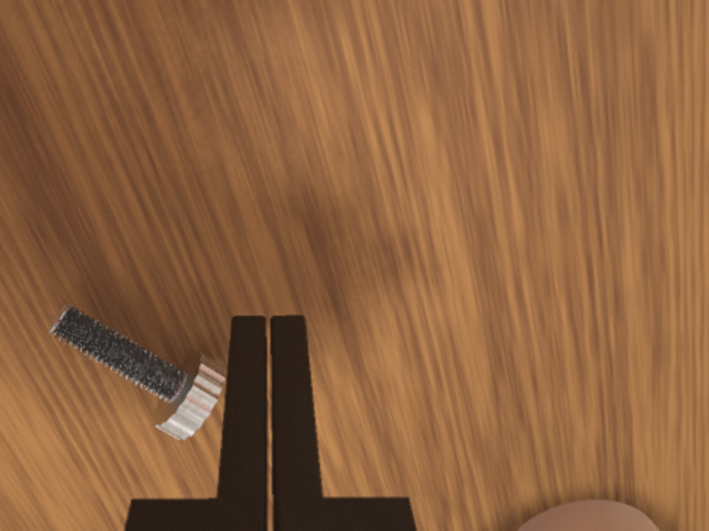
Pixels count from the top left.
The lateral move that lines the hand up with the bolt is 3.0 centimetres left.
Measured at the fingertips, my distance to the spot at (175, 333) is 6.6 centimetres.
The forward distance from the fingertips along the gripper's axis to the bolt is 3.9 centimetres.
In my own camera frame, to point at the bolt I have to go down.
